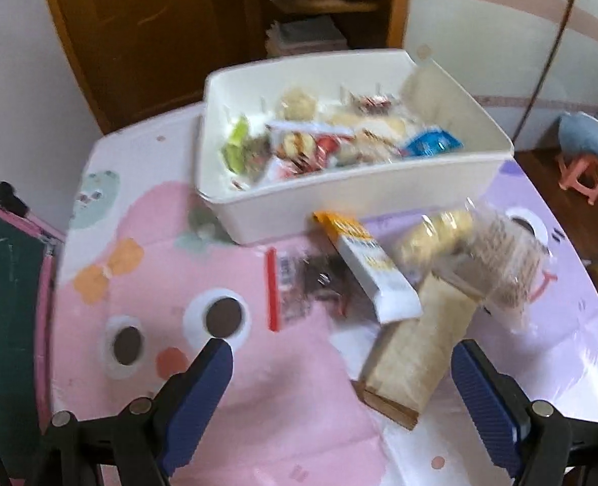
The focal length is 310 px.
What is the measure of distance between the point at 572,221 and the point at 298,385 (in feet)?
5.146

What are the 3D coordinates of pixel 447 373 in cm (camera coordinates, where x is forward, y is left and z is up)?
(23.3, -12.8, -11.5)

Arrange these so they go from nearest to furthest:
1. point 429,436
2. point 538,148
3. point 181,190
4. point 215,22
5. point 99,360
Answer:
point 429,436, point 99,360, point 181,190, point 215,22, point 538,148

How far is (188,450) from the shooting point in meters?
0.072

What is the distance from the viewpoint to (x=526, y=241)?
247 millimetres

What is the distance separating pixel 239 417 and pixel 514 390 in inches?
8.94

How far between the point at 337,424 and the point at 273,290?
0.136 metres

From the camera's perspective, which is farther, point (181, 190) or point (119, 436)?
point (181, 190)

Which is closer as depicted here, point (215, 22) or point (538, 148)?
point (215, 22)

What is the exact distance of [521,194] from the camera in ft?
1.093

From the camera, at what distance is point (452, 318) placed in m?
0.232

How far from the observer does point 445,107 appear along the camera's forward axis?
1.189 ft

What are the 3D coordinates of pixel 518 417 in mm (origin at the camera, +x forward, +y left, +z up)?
(57, -57, -46)

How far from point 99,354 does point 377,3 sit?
1027mm

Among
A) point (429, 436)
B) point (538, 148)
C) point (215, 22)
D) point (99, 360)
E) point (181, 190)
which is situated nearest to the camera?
point (429, 436)

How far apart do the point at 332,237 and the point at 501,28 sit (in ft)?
3.562

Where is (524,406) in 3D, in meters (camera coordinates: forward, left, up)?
(0.061, -0.061, -0.045)

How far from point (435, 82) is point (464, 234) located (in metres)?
0.254

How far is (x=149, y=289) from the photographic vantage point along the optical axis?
30.7 cm

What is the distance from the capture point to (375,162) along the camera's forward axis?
12.65 inches

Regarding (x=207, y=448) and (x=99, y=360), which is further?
(x=99, y=360)

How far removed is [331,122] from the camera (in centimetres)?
38.5

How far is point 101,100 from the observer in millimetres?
1225
